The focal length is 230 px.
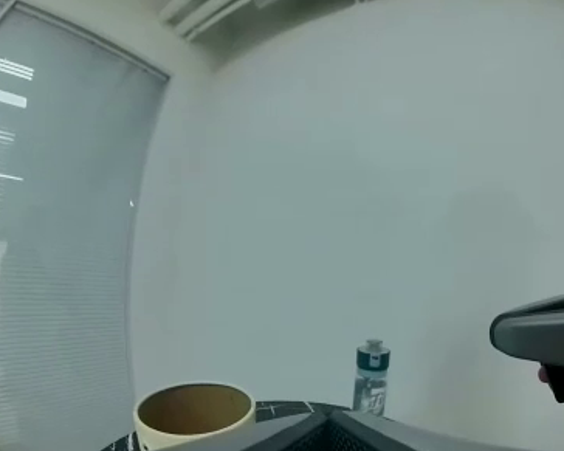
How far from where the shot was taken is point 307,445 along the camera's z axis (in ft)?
0.21

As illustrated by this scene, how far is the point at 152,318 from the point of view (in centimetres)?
120.2

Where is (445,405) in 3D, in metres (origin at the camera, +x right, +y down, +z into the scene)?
(0.481, 0.519, 0.447)

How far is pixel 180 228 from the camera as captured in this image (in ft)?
4.13

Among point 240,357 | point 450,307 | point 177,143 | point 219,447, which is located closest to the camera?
point 219,447

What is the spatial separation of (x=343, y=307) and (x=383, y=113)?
0.75 meters

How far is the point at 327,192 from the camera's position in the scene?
2.877ft

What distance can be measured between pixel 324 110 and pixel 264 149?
1.027ft

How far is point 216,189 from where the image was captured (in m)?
1.20

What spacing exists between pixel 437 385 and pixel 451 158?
2.442ft

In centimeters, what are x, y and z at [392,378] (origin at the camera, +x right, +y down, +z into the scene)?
(33.7, 46.9, 56.3)

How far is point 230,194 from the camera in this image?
1.14 metres

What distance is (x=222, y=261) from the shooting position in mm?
1044

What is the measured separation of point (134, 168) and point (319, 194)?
1.08 m

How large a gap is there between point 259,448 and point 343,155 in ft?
3.07

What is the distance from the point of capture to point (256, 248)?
38.15 inches

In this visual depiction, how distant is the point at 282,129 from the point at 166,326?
1126 millimetres

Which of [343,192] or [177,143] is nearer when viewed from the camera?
[343,192]

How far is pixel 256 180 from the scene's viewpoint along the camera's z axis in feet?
3.53

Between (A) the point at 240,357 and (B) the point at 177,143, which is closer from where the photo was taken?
(A) the point at 240,357

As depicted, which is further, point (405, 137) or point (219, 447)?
point (405, 137)

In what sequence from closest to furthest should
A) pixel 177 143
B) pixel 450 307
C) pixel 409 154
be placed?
1. pixel 450 307
2. pixel 409 154
3. pixel 177 143

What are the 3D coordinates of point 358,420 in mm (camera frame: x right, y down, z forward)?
(30, 82, 73)
